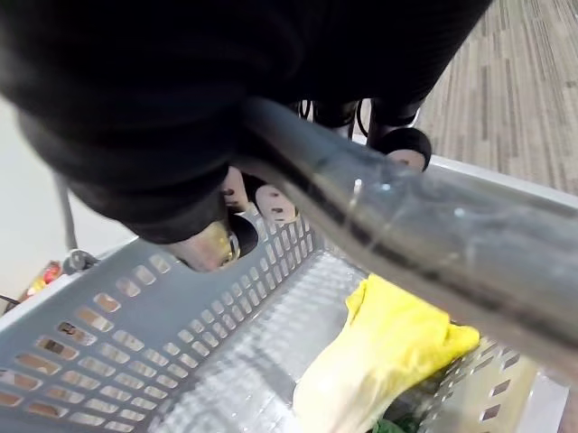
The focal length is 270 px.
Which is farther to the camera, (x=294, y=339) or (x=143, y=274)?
(x=294, y=339)

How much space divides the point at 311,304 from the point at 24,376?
10.41 inches

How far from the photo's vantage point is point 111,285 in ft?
0.666

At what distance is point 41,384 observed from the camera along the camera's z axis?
0.640ft

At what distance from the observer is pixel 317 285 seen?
1.151 ft

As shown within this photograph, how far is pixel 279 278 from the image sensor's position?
35.1cm

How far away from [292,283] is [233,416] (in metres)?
0.157

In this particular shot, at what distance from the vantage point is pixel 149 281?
22.2cm

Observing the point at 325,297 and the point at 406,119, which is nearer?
the point at 406,119

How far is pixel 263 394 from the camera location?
28.9cm

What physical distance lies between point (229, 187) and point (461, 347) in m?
0.261

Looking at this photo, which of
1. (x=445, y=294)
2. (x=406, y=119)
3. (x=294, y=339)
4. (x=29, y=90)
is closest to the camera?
(x=29, y=90)

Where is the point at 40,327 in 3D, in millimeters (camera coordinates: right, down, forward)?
(-161, 67, 179)

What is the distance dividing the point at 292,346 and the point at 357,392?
0.103m

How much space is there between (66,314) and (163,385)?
0.142 metres

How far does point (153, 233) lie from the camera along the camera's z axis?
0.241 ft

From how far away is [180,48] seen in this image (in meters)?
0.043

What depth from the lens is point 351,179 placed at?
6.0 centimetres

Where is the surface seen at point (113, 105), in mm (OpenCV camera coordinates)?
(-28, -21, 46)

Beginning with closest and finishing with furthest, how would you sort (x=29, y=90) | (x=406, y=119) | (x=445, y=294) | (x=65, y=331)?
(x=29, y=90)
(x=445, y=294)
(x=406, y=119)
(x=65, y=331)

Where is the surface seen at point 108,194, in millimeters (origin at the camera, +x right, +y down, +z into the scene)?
(-39, -7, 62)

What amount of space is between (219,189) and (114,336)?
21.2 centimetres

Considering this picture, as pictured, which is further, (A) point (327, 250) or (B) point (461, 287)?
(A) point (327, 250)
